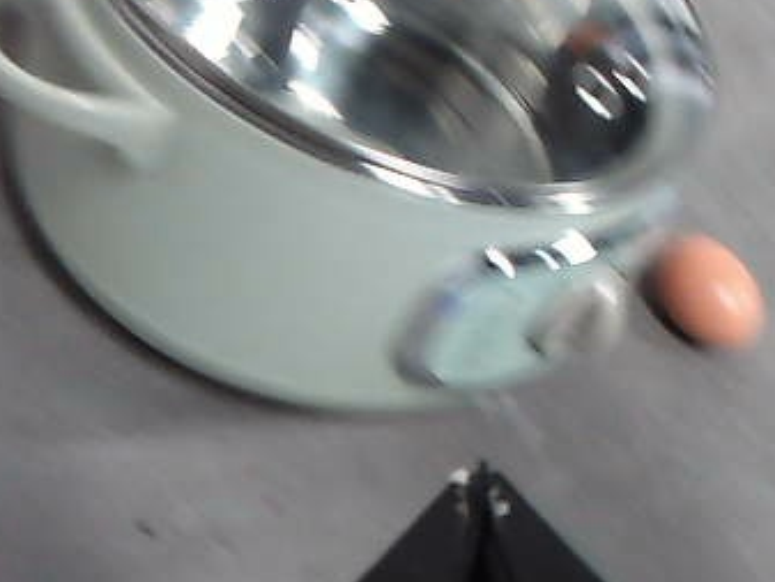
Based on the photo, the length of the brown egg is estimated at 2.5 inches.
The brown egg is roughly 1.7 inches across.
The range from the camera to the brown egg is 19.5 inches.
